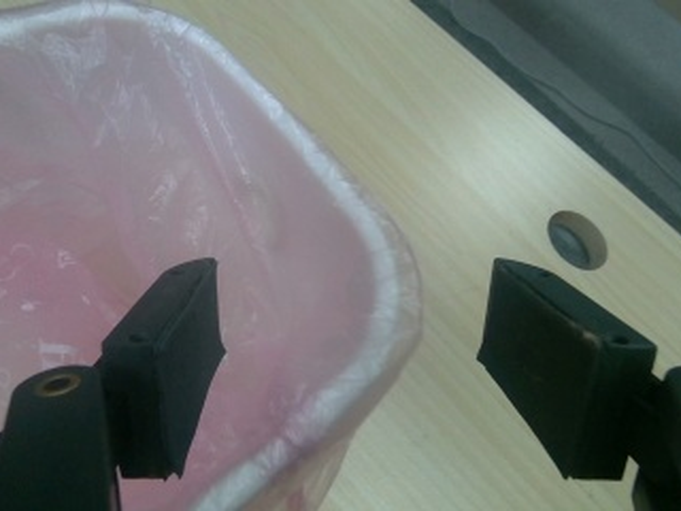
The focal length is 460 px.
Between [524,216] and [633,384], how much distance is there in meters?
0.299

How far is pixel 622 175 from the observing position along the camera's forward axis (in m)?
1.418

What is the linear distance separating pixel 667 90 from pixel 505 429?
1.862 meters

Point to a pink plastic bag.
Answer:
(52, 213)

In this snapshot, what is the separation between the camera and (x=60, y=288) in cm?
22.4

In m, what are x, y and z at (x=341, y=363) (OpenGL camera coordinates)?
(0.000, -0.023, -0.098)

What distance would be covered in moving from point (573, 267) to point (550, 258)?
0.75 inches

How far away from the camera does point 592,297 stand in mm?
337

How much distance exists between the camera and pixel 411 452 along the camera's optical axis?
0.253 meters

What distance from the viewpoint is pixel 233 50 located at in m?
0.343

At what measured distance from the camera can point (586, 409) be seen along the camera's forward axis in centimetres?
7.3

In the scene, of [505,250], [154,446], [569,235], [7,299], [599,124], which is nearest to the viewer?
[154,446]

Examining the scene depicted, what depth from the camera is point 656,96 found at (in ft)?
5.368

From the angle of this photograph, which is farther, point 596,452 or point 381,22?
point 381,22

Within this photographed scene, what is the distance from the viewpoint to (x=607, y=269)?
0.353 m

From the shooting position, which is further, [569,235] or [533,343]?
[569,235]

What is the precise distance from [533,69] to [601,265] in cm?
137.3

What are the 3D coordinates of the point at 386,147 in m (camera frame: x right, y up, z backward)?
(0.033, 0.079, -0.343)
